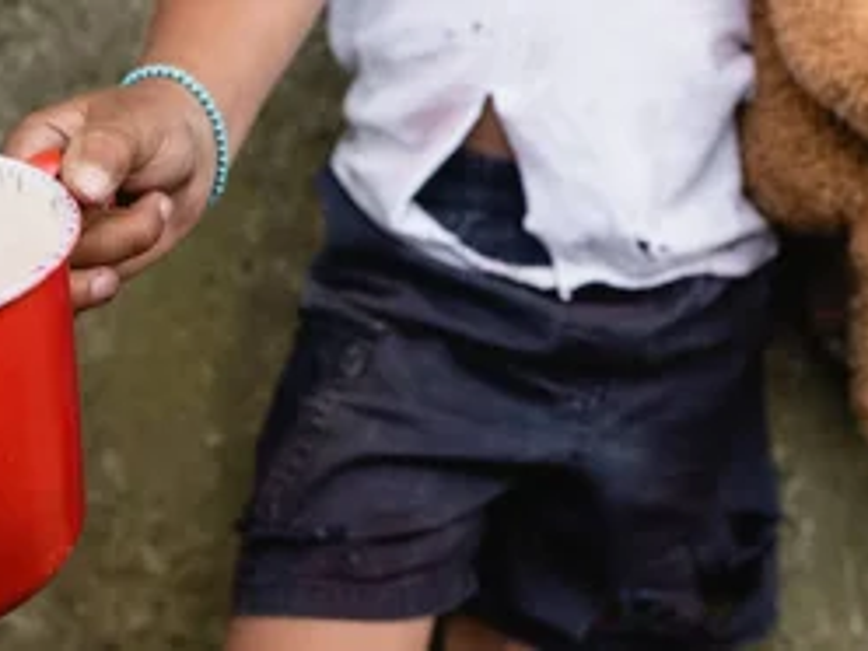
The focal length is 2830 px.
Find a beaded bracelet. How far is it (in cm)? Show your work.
Location: (204, 103)
Edges: (159, 64), (225, 190)
Apparent span = √((225 - 159)² + (190 - 64)²) = 142 px
Actual span ≈ 4.2 cm
Depth = focal length · actual span / apparent span = 2830 · 4.2 / 142 = 83.7 cm
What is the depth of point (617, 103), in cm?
90.5
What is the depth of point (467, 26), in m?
0.905
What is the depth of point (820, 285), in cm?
99.9
